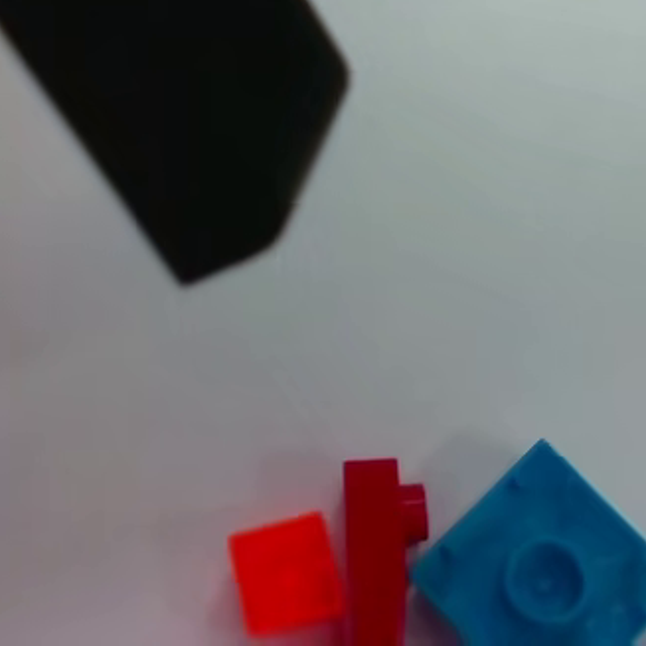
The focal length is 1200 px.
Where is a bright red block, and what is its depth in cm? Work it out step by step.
Location: (287, 575)
Opposite edges: (237, 587), (337, 564)
Apparent size = √((337 − 237)² + (587 − 564)²) = 103 px
Actual size ≈ 1.6 cm
Distance from the camera = focal length × actual size / apparent size = 1200 × 1.6 / 103 = 18.6 cm
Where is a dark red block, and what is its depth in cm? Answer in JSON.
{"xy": [382, 550], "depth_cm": 19.0}
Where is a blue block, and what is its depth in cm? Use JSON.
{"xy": [550, 577], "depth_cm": 19.3}
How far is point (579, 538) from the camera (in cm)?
19.5
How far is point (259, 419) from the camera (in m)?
0.212
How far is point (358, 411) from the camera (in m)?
0.212
